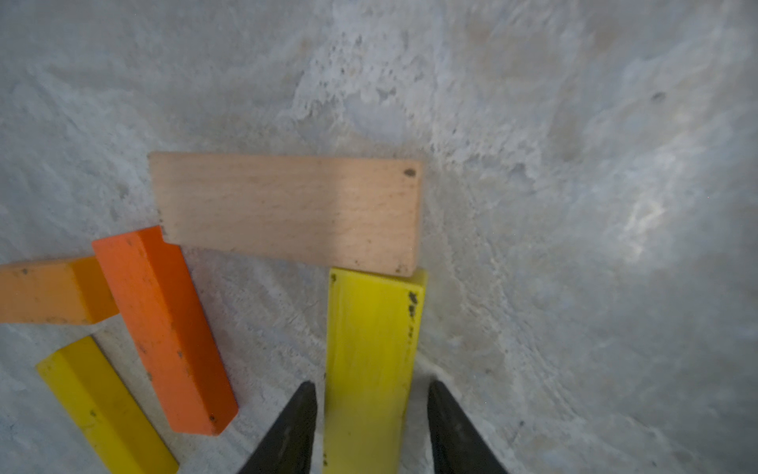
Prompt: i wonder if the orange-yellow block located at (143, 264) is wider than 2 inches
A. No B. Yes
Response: A

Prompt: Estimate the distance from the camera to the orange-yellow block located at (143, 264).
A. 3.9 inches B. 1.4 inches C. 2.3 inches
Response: A

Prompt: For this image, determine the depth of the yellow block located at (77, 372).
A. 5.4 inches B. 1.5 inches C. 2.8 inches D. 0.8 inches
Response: A

